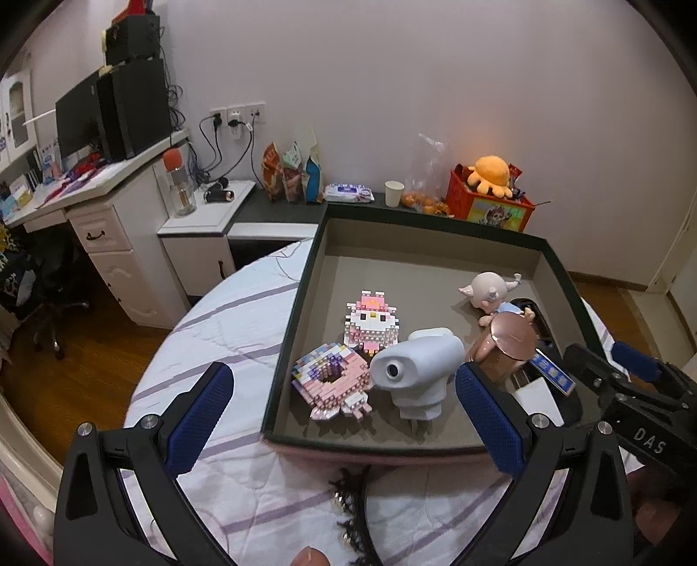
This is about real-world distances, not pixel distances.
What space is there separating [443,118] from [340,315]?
0.997 metres

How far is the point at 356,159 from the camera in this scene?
1014 millimetres

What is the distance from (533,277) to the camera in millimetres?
290

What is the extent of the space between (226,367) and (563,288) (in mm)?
328

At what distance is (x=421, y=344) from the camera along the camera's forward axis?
0.161 metres

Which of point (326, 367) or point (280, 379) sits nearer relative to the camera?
point (280, 379)

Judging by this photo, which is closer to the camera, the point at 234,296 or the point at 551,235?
the point at 234,296

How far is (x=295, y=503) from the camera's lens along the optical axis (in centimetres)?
13.5

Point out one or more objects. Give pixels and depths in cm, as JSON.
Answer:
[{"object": "white quilt", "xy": [235, 322], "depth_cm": 23.7}, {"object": "dark green box", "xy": [296, 304], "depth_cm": 18.6}]

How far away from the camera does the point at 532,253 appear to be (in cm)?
27.9

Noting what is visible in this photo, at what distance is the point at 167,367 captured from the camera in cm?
19.8

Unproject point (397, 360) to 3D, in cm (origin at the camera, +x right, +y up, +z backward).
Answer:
(3.4, -4.5, -15.8)

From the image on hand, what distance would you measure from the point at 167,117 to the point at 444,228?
114.1cm

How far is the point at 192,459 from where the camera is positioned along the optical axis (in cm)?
6.5

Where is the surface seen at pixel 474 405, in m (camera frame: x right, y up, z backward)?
(0.051, -0.046, -0.087)

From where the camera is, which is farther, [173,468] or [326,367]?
[326,367]

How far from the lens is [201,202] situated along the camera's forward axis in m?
0.947

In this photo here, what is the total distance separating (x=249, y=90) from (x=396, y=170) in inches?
27.27
